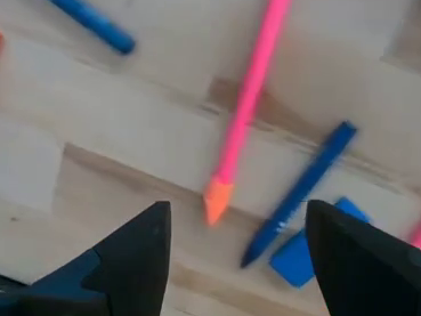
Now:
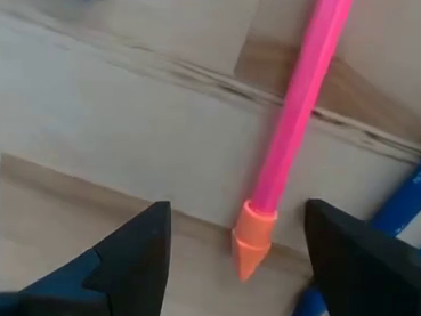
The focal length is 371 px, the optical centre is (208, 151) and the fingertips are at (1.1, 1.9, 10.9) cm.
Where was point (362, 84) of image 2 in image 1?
[280, 106]
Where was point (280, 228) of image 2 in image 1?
[233, 194]
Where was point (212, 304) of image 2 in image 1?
[190, 246]
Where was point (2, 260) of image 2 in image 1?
[58, 213]
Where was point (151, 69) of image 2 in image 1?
[159, 95]
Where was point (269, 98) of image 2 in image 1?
[226, 114]
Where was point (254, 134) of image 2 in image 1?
[218, 135]
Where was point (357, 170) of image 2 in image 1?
[279, 158]
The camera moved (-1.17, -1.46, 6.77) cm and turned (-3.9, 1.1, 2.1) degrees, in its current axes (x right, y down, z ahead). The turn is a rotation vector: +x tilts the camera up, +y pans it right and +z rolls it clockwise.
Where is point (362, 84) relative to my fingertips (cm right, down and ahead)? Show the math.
Same point in image 1: (280, 106)
Lens distortion: small
Corrected for the turn = (280, 106) rotated by (3.9, -1.1, -2.1) degrees = (271, 78)
Disparity in x = 271 - 362 = -91 px
Pixels from centre = 271 - 208 = 63 px
Depth = (focal length * move right - pixels from centre * move ahead) / disparity = (371 * (-1.17) - 63 * 6.77) / (-91) = (-434.07 - 426.51) / (-91) = -860.58 / (-91) = 9.5 cm
Right of the camera = (x - centre x) * depth / focal length = (362 - 208) * 9.5 / 371 = 3.9 cm
Down from the camera = (y - centre y) * depth / focal length = (84 - 151) * 9.5 / 371 = -1.7 cm
Offset = (right, down, depth) - fingertips = (3.9, -1.7, 9.5) - (1.1, 1.9, 10.9) = (2.8, -3.6, -1.4) cm
Would the fingertips close on that exact spot? no
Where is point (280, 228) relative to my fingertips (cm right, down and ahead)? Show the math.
Same point in image 1: (233, 194)
Lens distortion: small
Corrected for the turn = (233, 194) rotated by (3.9, -1.1, -2.1) degrees = (227, 168)
Disparity in y = 168 - 228 = -60 px
Pixels from centre = 168 - 151 = 17 px
Depth = (focal length * move down - pixels from centre * move ahead) / disparity = (371 * (-1.46) - 17 * 6.77) / (-60) = (-541.66 - 115.09) / (-60) = -656.75 / (-60) = 10.9 cm
Right of the camera = (x - centre x) * depth / focal length = (280 - 208) * 10.9 / 371 = 2.1 cm
Down from the camera = (y - centre y) * depth / focal length = (228 - 151) * 10.9 / 371 = 2.3 cm
Offset = (right, down, depth) - fingertips = (2.1, 2.3, 10.9) - (1.1, 1.9, 10.9) = (1.0, 0.4, 0.0) cm
Would the fingertips close on that exact spot? yes
